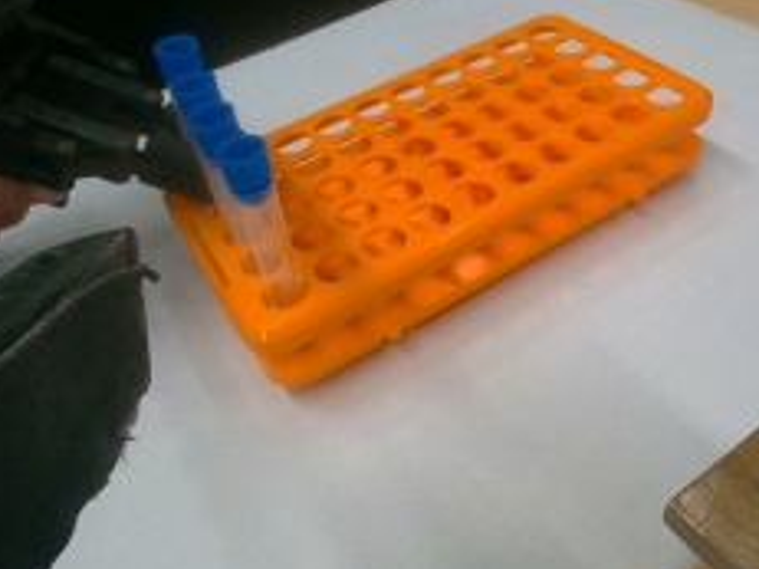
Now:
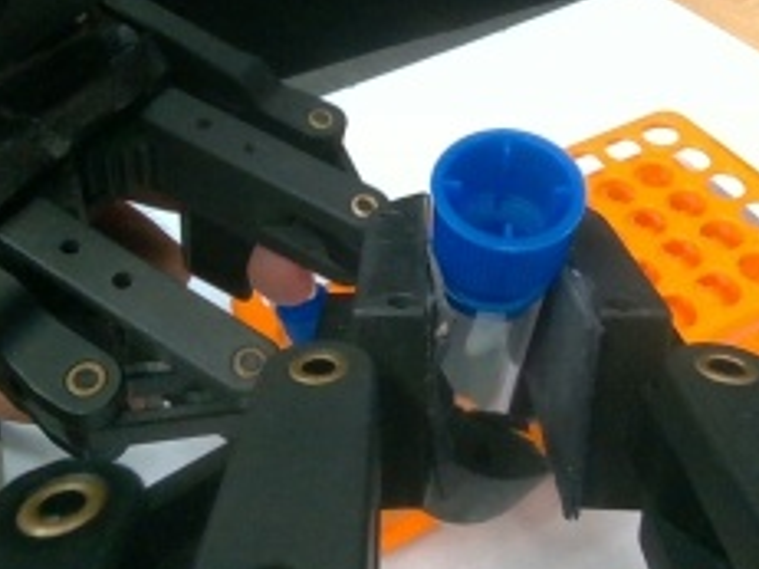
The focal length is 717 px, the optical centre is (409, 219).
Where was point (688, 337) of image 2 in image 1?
[567, 166]
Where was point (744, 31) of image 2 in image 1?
out of view
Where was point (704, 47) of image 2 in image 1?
out of view
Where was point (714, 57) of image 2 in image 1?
out of view
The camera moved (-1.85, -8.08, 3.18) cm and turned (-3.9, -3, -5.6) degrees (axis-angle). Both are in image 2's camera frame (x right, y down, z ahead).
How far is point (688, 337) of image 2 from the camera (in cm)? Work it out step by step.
In image 1: (567, 166)
Lens distortion: small
Corrected for the turn = (567, 166) rotated by (3.9, 3, 5.6) degrees = (615, 134)
Shift in y = 134 - 337 = -203 px
Pixels from centre = 134 - 219 = -85 px
Depth = (focal length * move down - pixels from centre * move ahead) / shift = (717 * (-8.08) - (-85) * 3.18) / (-203) = (-5793.36 - (-270.3)) / (-203) = -5523.06 / (-203) = 27.2 cm
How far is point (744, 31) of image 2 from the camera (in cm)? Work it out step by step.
In image 1: out of view, so can't triangulate
Estimated depth ≈ 53.1 cm
